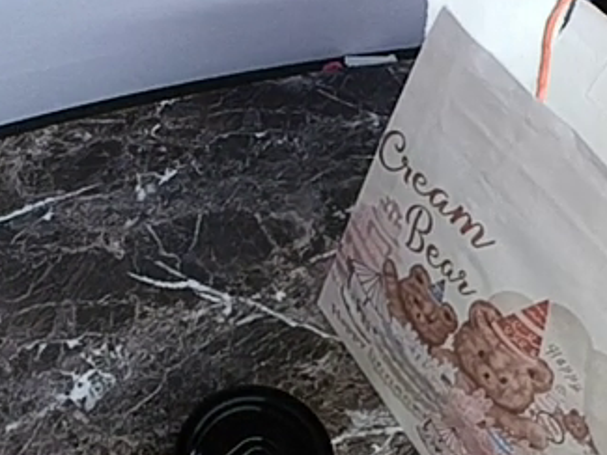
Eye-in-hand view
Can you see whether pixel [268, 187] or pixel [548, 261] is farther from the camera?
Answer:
Pixel [268, 187]
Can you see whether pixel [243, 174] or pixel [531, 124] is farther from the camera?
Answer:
Pixel [243, 174]
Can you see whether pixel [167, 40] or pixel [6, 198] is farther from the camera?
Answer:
Pixel [167, 40]
